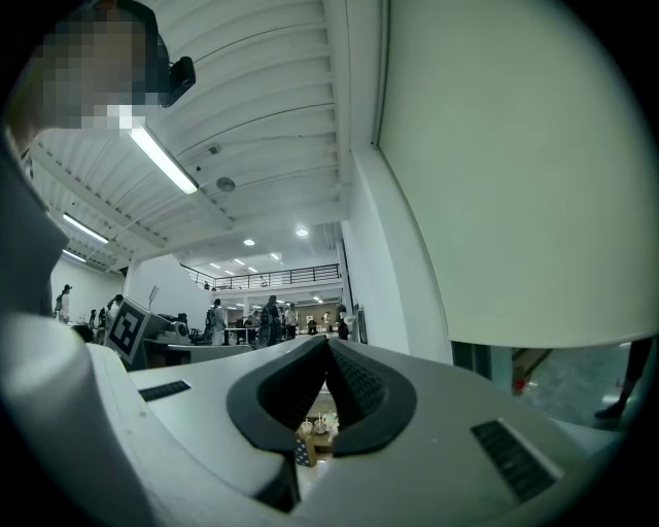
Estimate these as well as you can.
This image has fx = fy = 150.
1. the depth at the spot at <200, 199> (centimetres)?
~159.2 cm
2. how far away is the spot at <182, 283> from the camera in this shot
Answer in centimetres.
~362.2 cm
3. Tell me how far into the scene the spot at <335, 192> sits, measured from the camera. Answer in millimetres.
~2007 mm
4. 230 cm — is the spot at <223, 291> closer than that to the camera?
nope
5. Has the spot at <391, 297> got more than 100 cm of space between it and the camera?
nope
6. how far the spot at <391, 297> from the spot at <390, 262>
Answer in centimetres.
~20.1 cm
